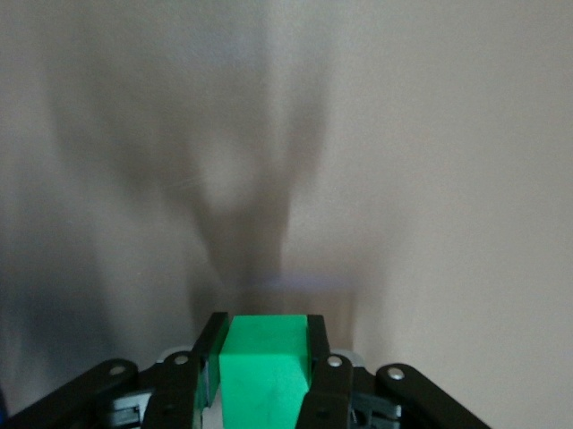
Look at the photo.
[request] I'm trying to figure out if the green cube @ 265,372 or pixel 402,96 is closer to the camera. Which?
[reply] the green cube @ 265,372
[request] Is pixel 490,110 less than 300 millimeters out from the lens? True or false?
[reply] true
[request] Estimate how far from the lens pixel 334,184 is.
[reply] 19.5 centimeters
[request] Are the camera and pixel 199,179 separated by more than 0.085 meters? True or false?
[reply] true
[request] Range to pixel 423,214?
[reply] 20.6 centimeters
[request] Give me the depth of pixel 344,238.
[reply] 20.7 centimeters
